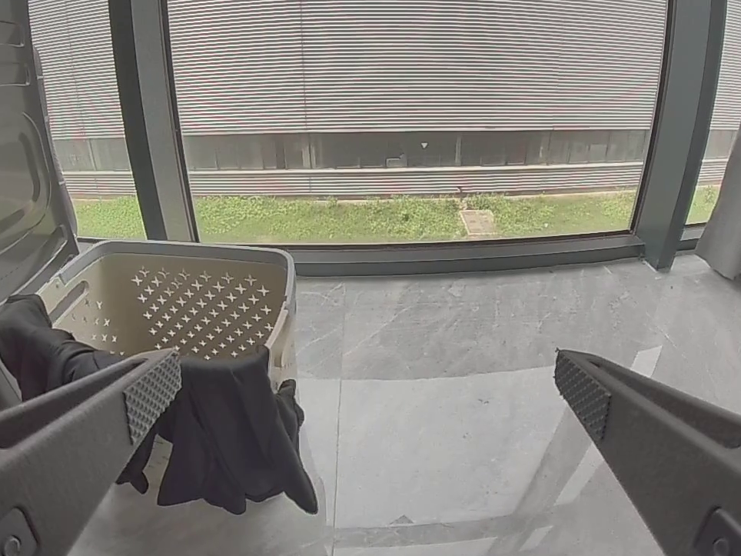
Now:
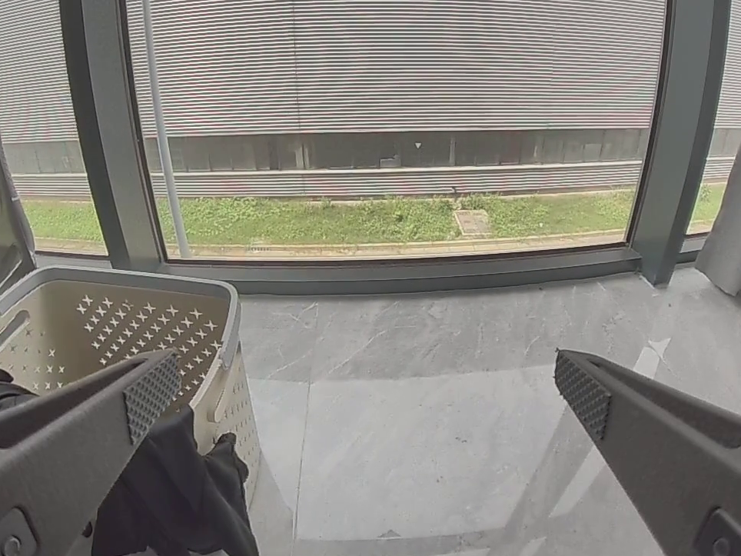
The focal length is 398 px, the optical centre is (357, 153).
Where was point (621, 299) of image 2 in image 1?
[626, 281]
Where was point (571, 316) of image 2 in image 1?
[580, 296]
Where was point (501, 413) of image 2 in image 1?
[518, 378]
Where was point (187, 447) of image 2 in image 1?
[263, 382]
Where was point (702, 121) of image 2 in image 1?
[699, 118]
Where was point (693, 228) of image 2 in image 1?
[692, 219]
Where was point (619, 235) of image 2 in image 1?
[623, 227]
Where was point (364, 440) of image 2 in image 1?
[395, 402]
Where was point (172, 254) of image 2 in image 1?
[204, 239]
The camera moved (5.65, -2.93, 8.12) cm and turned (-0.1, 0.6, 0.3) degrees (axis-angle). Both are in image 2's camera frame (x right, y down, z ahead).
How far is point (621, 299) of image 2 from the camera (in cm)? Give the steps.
In image 1: (626, 281)
Lens distortion: too large to triangulate
Depth ~ 93.5 cm
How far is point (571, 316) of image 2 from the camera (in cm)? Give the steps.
In image 1: (580, 296)
Lens distortion: too large to triangulate
Depth ~ 89.8 cm
